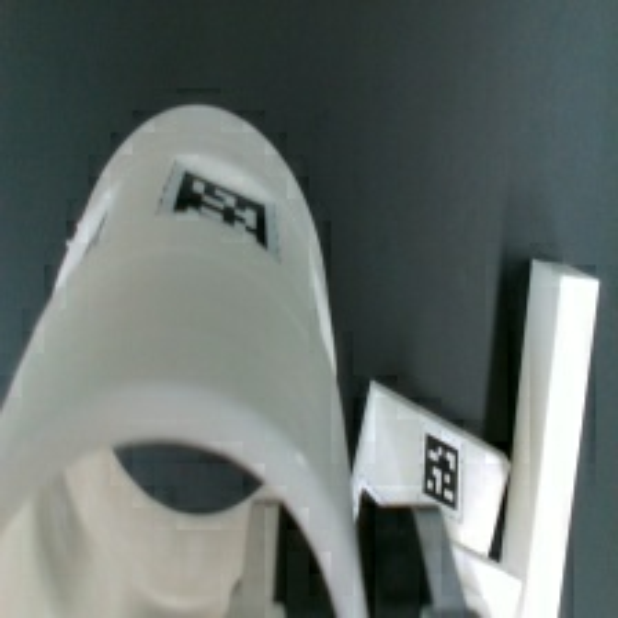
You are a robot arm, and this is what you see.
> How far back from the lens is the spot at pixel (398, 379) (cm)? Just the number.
26.1
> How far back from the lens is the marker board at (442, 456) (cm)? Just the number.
25.1
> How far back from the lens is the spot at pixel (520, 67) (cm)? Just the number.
24.3
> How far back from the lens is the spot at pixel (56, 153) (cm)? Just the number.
24.0
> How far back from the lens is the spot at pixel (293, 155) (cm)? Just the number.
24.4
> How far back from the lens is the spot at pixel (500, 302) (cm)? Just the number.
25.8
